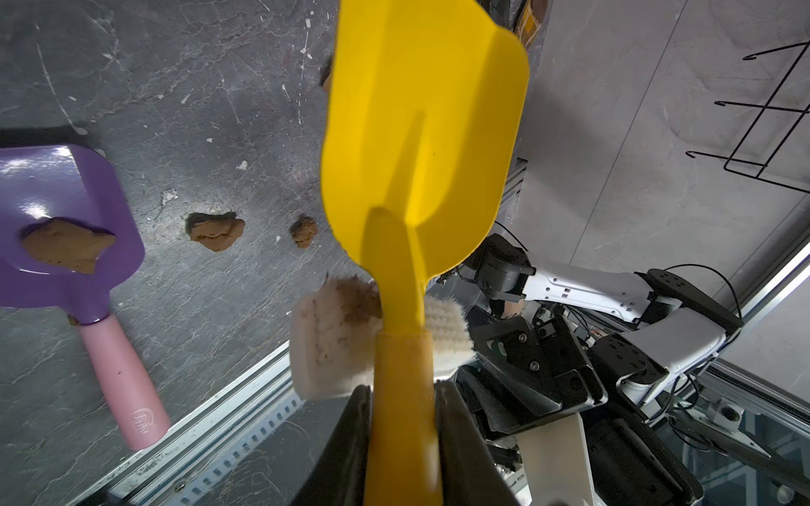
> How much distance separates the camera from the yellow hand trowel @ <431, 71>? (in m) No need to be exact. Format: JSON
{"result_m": 0.11}
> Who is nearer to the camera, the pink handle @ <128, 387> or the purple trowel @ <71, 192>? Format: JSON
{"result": "purple trowel"}
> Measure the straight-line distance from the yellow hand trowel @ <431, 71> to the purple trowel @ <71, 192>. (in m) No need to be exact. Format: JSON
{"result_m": 0.20}
